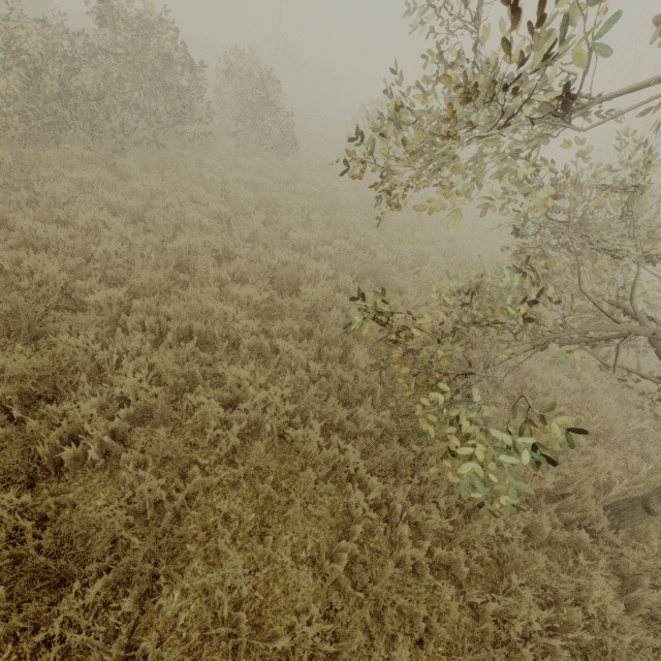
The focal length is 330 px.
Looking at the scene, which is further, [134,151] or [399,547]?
[134,151]

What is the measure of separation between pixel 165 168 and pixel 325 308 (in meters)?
6.21

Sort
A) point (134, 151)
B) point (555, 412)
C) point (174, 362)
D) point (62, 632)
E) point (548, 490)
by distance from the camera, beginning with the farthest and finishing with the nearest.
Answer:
point (134, 151), point (555, 412), point (548, 490), point (174, 362), point (62, 632)

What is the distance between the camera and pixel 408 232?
10.6 metres

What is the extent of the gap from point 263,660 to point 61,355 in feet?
13.0

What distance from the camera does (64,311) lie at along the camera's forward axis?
4754mm

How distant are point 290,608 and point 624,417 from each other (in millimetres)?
6681

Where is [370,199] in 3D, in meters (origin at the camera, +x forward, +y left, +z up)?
(11.34, -1.36, 4.48)

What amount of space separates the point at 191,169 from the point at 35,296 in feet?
20.3

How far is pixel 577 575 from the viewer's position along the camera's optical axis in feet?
12.4

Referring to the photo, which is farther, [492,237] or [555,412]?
[492,237]

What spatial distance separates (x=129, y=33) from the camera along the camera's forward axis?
31.3 ft

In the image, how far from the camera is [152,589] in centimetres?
298

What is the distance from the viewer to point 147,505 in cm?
309

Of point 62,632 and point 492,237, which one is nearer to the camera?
point 62,632

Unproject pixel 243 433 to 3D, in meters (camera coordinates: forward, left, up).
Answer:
(4.34, 1.14, -1.35)

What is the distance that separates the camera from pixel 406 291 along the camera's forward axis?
802cm

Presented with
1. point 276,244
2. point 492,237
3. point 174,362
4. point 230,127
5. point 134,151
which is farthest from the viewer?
point 230,127

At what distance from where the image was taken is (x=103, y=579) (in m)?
2.79

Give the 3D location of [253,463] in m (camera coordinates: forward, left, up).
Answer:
(3.86, 0.90, -1.55)

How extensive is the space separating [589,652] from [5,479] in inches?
235

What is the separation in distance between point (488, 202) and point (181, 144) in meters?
11.5

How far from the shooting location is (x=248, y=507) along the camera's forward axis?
3.69m
